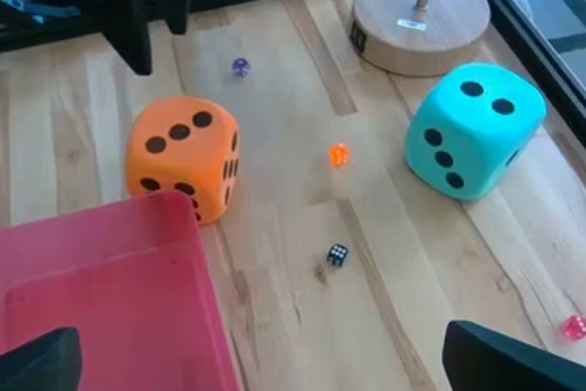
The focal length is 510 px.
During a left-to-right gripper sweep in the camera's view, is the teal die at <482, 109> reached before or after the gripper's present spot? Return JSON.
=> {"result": "after"}
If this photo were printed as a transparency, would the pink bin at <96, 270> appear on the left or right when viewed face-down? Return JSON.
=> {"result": "right"}
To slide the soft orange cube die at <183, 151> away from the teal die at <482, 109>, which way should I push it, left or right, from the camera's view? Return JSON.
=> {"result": "left"}
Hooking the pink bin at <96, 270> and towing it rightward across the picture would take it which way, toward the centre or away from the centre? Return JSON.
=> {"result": "toward the centre"}
